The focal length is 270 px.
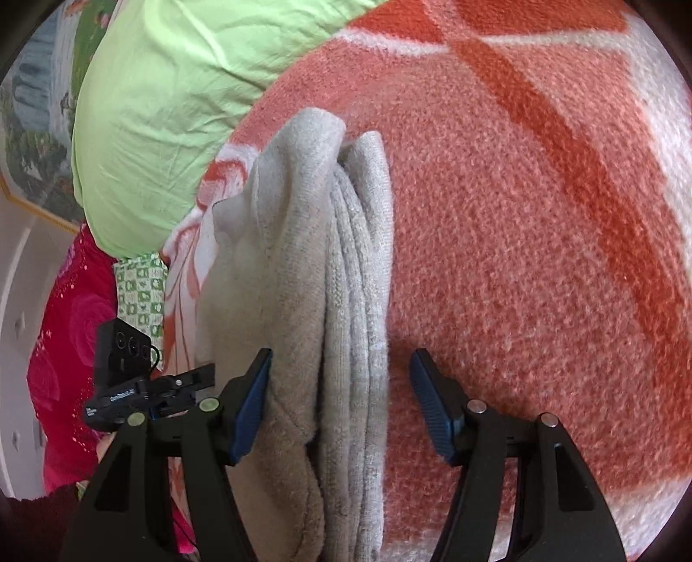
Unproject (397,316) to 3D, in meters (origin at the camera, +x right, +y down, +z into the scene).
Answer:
(0.025, 0.014, 0.121)

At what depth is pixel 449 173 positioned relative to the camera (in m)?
0.11

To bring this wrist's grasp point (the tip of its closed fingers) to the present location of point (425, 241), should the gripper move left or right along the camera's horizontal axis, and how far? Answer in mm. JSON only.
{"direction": "right", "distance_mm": 36}

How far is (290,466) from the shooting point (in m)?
0.09

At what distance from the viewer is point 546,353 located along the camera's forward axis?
0.07 metres

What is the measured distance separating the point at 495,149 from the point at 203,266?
1.291 feet

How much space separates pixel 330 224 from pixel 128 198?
1.694 feet

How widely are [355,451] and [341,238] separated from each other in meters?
0.09

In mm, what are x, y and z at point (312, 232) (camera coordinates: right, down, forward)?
(-14, -24, 115)

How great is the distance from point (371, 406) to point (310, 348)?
3.5cm

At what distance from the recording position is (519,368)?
0.247 ft

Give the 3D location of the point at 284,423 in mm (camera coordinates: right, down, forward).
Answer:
(-23, 54, 94)

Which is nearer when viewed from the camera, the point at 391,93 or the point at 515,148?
the point at 515,148

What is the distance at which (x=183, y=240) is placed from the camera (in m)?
0.53

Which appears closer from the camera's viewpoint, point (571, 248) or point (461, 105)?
point (571, 248)

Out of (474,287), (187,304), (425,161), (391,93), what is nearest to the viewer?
(474,287)

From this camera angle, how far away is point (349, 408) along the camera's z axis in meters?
0.10

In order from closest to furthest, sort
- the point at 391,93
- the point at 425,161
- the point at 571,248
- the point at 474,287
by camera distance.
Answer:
the point at 571,248, the point at 474,287, the point at 425,161, the point at 391,93

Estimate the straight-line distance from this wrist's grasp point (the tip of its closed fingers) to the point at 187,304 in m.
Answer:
0.41

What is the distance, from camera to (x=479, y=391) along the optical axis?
8.4 centimetres

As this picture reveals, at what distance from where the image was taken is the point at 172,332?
512 mm

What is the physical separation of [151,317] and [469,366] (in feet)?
2.53

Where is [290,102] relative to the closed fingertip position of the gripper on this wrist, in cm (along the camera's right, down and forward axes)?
(-5.7, -23.0, 10.0)

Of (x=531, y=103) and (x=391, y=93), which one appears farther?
(x=391, y=93)

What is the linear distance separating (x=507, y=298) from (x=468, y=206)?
4.2 cm

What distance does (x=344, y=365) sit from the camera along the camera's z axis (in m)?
0.10

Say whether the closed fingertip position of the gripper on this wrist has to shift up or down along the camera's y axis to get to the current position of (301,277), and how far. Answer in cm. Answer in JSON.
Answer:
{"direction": "up", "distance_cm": 4.0}
